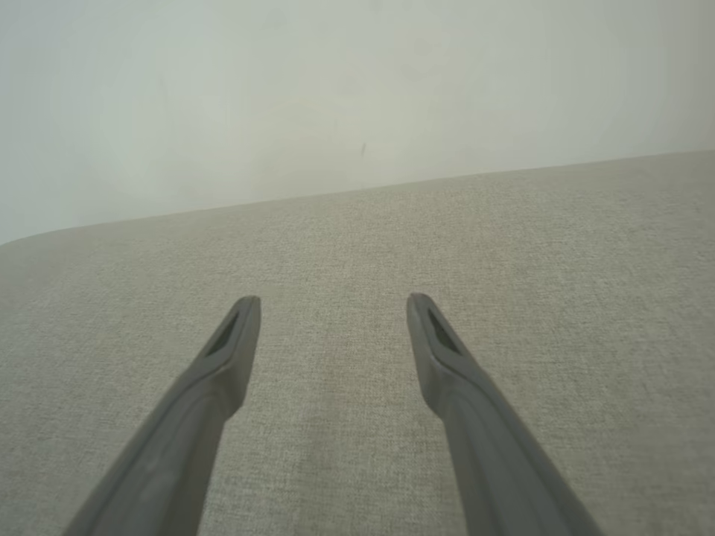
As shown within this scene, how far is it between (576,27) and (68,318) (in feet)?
1.980

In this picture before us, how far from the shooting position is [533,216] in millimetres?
273

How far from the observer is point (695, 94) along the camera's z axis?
45.5 centimetres

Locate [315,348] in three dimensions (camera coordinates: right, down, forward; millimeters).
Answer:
(-23, 44, 197)

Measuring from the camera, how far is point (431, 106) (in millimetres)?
510

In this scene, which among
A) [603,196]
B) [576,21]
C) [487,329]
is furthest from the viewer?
[576,21]

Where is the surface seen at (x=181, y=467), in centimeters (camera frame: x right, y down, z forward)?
(-3.0, 3.4, 5.9)

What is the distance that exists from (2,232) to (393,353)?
3.101 feet

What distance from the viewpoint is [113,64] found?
0.535m

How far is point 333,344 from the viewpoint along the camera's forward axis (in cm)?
19.7

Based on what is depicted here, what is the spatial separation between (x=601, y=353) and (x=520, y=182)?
0.213 m

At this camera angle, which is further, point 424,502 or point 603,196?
point 603,196

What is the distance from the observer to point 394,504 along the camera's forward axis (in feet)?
0.420

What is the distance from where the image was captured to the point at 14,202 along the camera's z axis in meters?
0.684

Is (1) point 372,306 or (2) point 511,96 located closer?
(1) point 372,306

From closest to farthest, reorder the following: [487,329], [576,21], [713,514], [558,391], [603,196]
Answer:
[713,514]
[558,391]
[487,329]
[603,196]
[576,21]

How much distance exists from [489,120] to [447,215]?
0.282 meters

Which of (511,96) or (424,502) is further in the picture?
(511,96)

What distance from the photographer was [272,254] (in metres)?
0.294

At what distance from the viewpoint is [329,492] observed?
13.5cm

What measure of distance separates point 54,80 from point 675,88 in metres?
0.872

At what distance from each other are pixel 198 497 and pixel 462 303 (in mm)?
170

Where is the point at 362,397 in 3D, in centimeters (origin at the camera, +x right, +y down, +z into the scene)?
(0.2, 6.1, 16.6)
